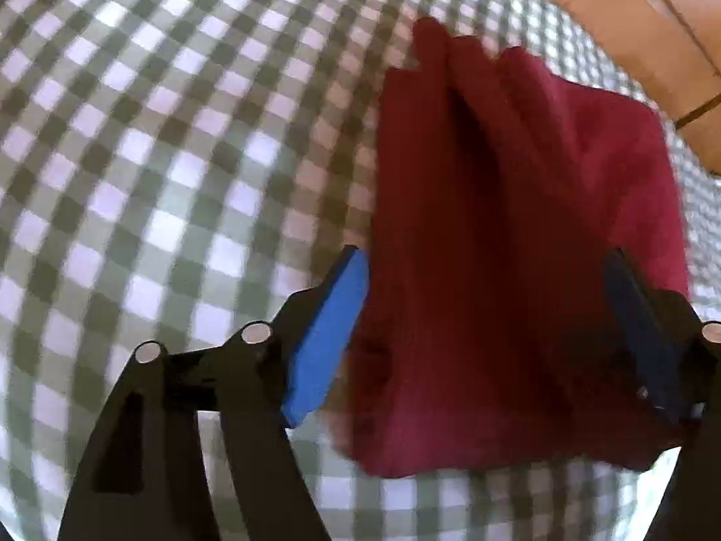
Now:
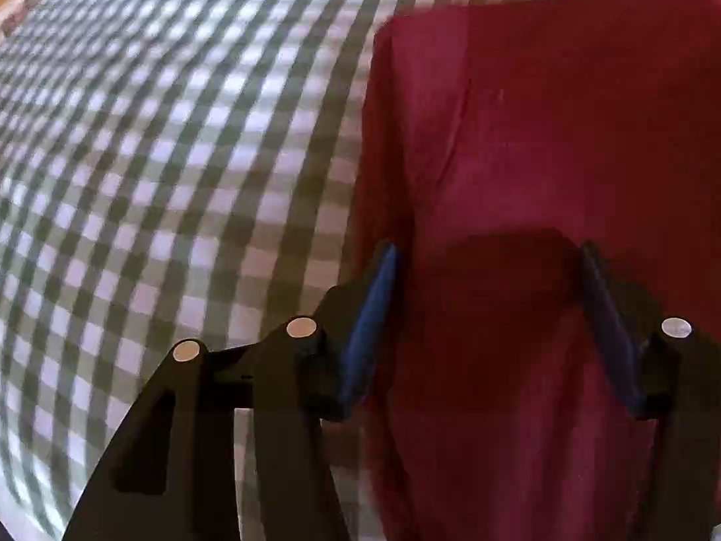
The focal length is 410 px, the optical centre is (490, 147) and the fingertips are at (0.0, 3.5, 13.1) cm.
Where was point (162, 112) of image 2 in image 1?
out of view
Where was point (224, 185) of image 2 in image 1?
[213, 105]
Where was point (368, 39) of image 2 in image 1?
[364, 15]
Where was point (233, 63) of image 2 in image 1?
out of view
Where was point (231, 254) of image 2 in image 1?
[218, 182]
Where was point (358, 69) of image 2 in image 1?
[351, 41]
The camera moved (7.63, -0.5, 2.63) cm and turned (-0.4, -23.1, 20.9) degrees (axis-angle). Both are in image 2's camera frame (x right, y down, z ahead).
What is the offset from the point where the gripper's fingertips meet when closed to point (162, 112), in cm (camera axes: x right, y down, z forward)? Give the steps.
Match in image 1: out of view, so can't triangulate
Estimated depth ≈ 19.2 cm
Right of the camera ≈ -20.3 cm
Down from the camera ≈ -2.2 cm
From the fingertips = (right, down, depth) - fingertips = (-20.3, -2.2, 19.2) - (0.0, 3.5, 13.1) = (-20.3, -5.7, 6.1) cm
Between the fingers? no
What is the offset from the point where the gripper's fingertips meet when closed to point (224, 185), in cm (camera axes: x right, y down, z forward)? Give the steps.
Match in image 1: (213, 105)
Lens distortion: noticeable, but triangulation still works here
With the camera's turn undone = (213, 105) rotated by (0.4, 23.1, -20.9) degrees = (410, 168)
Parallax in x = 410 - 224 = 186 px
Pixels from centre = 410 - 490 = -80 px
Depth = (focal length * move right - pixels from centre * move ahead) / parallax = (410 * 7.63 - (-80) * 2.63) / 186 = (3128.3 - (-210.4)) / 186 = 3338.7 / 186 = 17.9 cm
Right of the camera ≈ -13.8 cm
Down from the camera ≈ 2.0 cm
From the fingertips = (right, down, depth) - fingertips = (-13.8, 2.0, 17.9) - (0.0, 3.5, 13.1) = (-13.8, -1.5, 4.8) cm
Between the fingers? no
